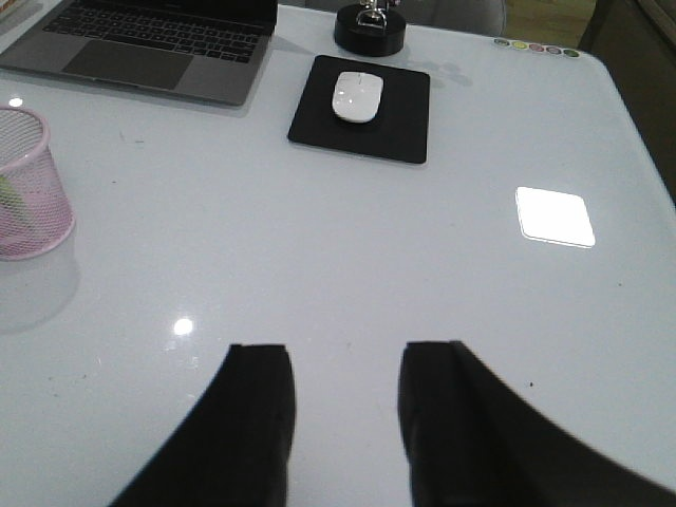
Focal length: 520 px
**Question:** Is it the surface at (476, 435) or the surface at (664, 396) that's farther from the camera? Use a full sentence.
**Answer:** When the surface at (476, 435) and the surface at (664, 396) are compared by camera distance, the farther is the surface at (664, 396).

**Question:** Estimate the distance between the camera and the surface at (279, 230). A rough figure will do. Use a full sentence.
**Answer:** From the viewpoint of this photo, the surface at (279, 230) is 507 millimeters away.

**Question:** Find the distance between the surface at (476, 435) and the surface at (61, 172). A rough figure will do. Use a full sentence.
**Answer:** Measured point to point, the surface at (476, 435) and the surface at (61, 172) are 543 millimeters apart.

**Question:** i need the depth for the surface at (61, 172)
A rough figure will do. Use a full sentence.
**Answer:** The camera is separated from the surface at (61, 172) by 528 millimeters.

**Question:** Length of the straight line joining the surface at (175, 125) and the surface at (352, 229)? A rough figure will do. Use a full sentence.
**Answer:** The straight-line distance between the surface at (175, 125) and the surface at (352, 229) is 248 millimeters.

